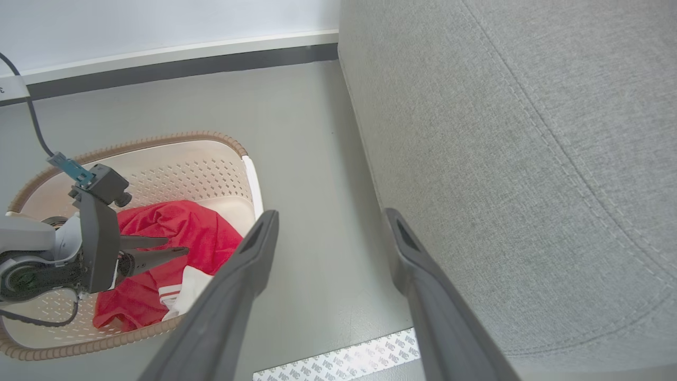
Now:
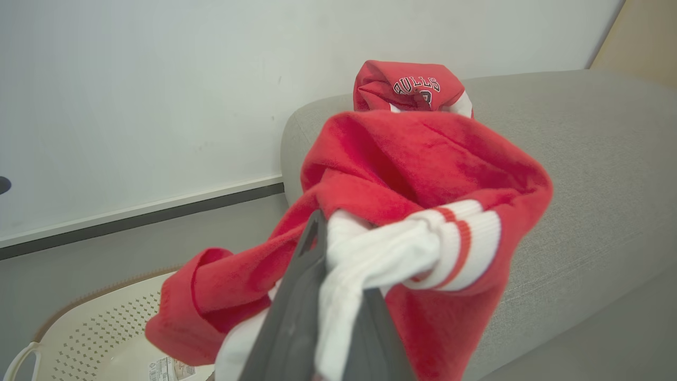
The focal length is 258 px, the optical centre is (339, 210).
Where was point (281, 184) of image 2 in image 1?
[333, 46]
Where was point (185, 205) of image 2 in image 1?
[206, 68]
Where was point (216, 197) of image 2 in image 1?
[243, 59]
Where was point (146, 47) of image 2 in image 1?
out of view
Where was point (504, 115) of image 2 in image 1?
out of view
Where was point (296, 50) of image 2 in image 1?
out of view
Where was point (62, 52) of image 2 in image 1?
out of view
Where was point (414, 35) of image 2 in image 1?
out of view
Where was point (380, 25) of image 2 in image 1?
out of view
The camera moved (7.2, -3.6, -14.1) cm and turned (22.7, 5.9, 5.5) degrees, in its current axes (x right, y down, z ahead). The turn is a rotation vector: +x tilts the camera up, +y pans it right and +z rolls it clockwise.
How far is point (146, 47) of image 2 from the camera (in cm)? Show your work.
In image 1: out of view, so can't triangulate
Depth ≈ 51.4 cm
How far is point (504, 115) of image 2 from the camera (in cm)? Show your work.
In image 1: out of view, so can't triangulate
Depth ≈ 44.3 cm
